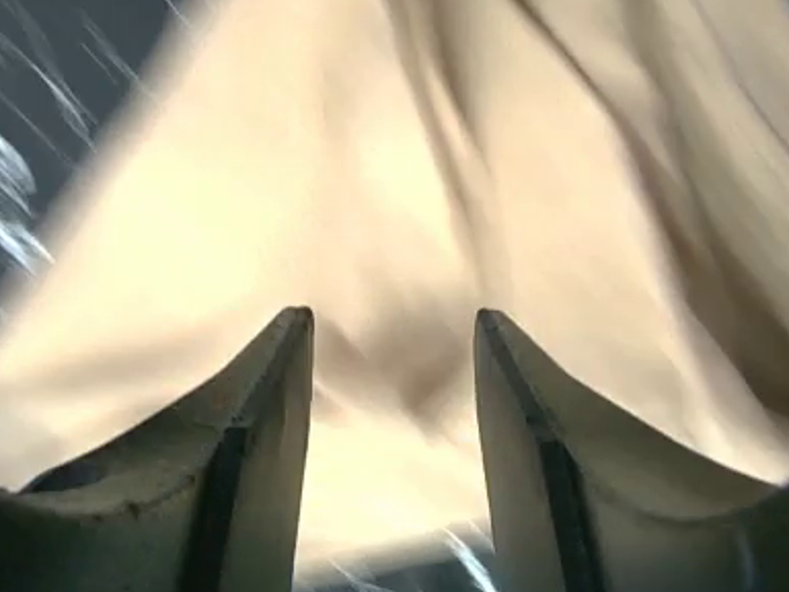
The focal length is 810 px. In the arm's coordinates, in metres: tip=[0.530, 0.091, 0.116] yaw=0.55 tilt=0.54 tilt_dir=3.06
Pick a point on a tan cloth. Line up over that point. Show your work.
Tan cloth: pixel (504, 72)
Spot straight below the gripper: (546, 123)
Error right in the image ~ -0.013 m
Error up in the image ~ 0.013 m
Image right, in the arm's axes = (cos(yaw), sin(yaw)) = (cos(0.55), sin(0.55)) = (0.853, 0.523)
Image up, in the arm's axes = (-sin(yaw), cos(yaw)) = (-0.523, 0.853)
Move = error right * image right + error up * image up = -0.013 * (0.853, 0.523) + 0.013 * (-0.523, 0.853) = (-0.018, 0.004) m
Target = tip + move = (0.530, 0.091) + (-0.018, 0.004) = (0.512, 0.095) m
Distance to move = sqrt((-0.018)**2 + 0.004**2) = 0.018 m
Lined up to begin with (within 0.02 m)? 0.018 < 0.02, so yes
